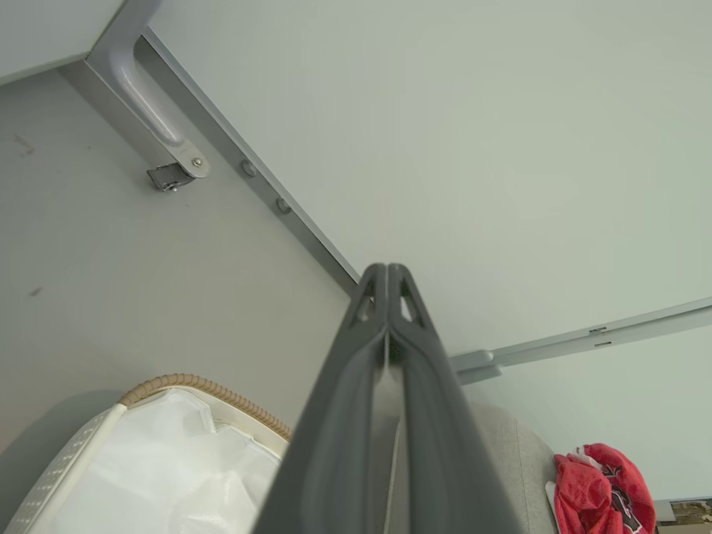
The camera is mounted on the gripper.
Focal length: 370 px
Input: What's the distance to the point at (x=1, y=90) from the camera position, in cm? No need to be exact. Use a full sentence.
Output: The distance from the camera to the point at (x=1, y=90) is 44 cm.
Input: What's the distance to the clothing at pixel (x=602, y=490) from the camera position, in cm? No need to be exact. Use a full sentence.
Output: The distance from the camera to the clothing at pixel (x=602, y=490) is 49 cm.
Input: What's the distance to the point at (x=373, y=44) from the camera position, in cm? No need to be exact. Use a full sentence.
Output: The distance from the camera to the point at (x=373, y=44) is 50 cm.
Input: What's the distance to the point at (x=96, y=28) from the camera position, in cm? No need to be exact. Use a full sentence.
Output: The distance from the camera to the point at (x=96, y=28) is 42 cm.
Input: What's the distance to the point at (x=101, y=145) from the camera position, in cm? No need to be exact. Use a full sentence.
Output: The distance from the camera to the point at (x=101, y=145) is 52 cm.
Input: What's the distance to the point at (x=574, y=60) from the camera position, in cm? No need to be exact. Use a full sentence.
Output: The distance from the camera to the point at (x=574, y=60) is 45 cm.
